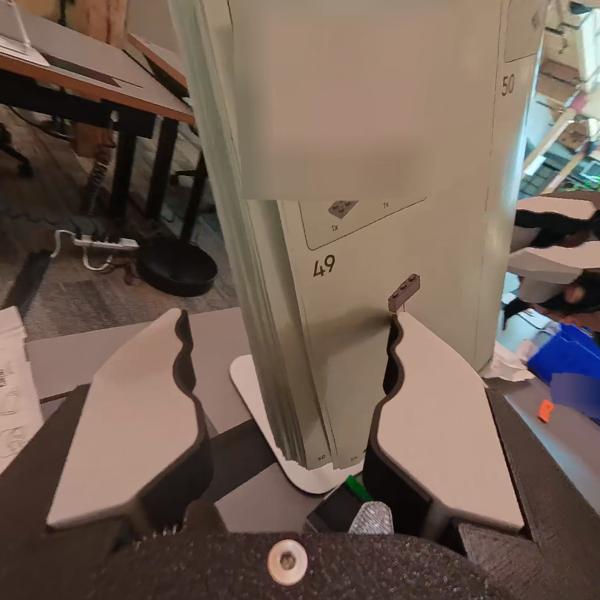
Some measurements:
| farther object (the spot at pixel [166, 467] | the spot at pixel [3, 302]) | The spot at pixel [3, 302]. |
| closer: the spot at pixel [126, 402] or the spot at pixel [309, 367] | The spot at pixel [126, 402]. |
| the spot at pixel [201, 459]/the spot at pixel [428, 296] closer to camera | The spot at pixel [201, 459]. |
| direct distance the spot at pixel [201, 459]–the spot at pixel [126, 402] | 25 millimeters. |
